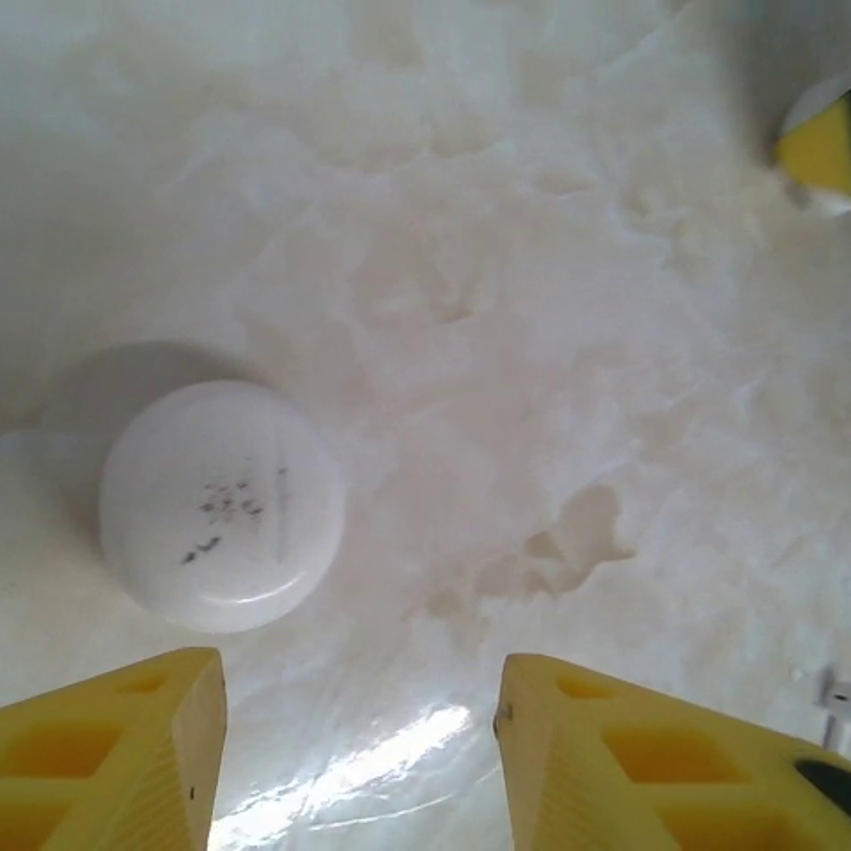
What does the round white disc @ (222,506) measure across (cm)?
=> It measures about 4.8 cm.
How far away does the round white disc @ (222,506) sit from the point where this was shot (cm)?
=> The camera is 13.0 cm from the round white disc @ (222,506).
